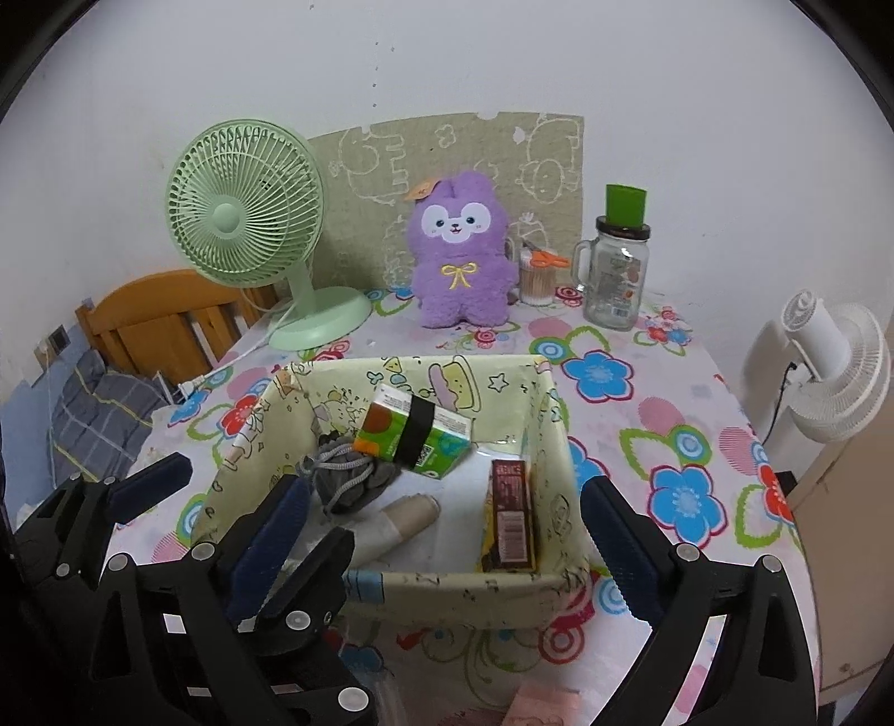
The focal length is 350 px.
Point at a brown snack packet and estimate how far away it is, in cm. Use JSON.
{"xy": [509, 520], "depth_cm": 17.6}
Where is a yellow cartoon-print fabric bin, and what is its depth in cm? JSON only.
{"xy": [447, 592], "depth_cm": 11.6}
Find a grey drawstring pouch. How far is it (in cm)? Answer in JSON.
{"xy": [347, 475], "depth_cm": 23.4}
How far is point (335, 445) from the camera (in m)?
0.250
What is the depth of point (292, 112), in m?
0.384
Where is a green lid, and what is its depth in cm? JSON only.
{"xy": [626, 206], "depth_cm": 32.3}
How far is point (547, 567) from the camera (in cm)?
14.8
